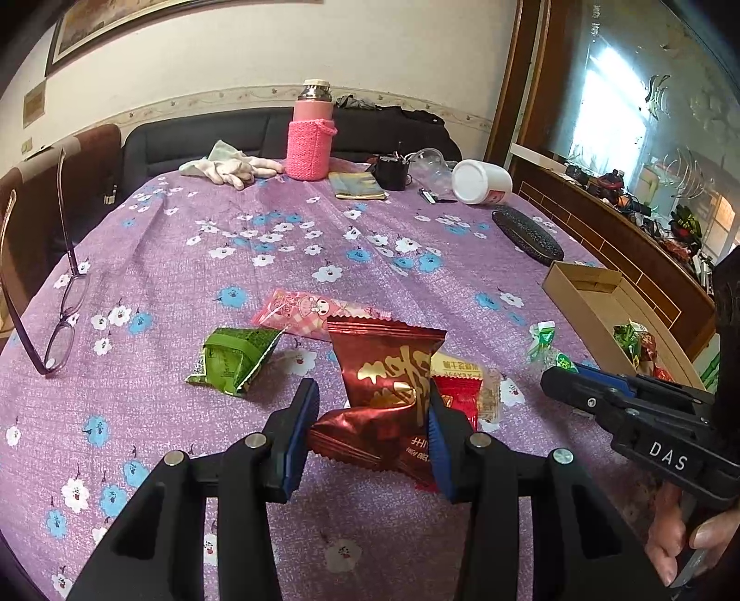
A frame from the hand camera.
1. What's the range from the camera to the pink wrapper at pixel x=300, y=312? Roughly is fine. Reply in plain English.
The distance between the lens and the pink wrapper at pixel x=300, y=312 is 0.19 meters.
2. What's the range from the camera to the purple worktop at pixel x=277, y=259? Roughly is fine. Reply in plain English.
The distance between the lens and the purple worktop at pixel x=277, y=259 is 0.25 meters.
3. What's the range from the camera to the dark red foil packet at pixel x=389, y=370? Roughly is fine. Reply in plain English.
The distance between the lens and the dark red foil packet at pixel x=389, y=370 is 0.10 meters.
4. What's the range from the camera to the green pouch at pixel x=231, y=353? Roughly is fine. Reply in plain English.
The distance between the lens and the green pouch at pixel x=231, y=353 is 0.15 meters.
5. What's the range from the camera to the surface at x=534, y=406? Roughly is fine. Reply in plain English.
The distance between the lens and the surface at x=534, y=406 is 0.17 meters.
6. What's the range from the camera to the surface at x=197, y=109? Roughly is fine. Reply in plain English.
The distance between the lens and the surface at x=197, y=109 is 1.04 meters.
